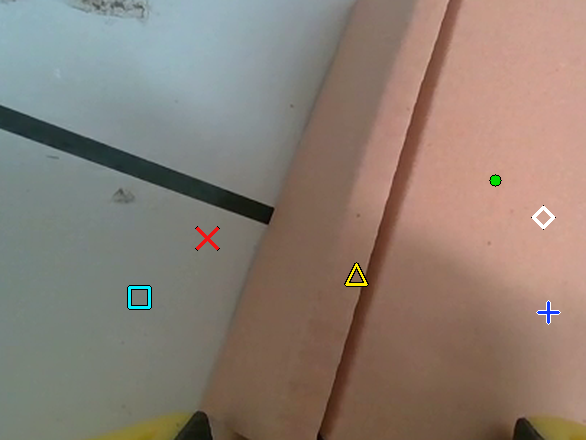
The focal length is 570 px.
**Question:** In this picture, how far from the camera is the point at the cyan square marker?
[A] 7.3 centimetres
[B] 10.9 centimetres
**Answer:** [B]

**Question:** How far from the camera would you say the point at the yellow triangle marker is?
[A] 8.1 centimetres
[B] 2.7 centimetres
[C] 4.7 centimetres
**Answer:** [A]

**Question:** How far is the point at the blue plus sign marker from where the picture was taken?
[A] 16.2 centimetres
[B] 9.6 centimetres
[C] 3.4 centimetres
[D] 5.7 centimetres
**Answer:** [B]

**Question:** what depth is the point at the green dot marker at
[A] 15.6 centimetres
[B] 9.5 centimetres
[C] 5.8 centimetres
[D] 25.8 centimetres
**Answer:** [B]

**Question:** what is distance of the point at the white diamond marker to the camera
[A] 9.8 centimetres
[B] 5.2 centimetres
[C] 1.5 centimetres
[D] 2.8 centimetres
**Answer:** [A]

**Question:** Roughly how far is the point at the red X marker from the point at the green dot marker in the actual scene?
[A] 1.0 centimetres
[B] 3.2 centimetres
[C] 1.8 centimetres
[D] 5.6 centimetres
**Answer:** [D]

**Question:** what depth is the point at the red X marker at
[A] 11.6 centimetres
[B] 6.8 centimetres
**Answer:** [A]

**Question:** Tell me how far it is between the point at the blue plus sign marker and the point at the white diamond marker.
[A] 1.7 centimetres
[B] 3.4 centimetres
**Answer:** [A]

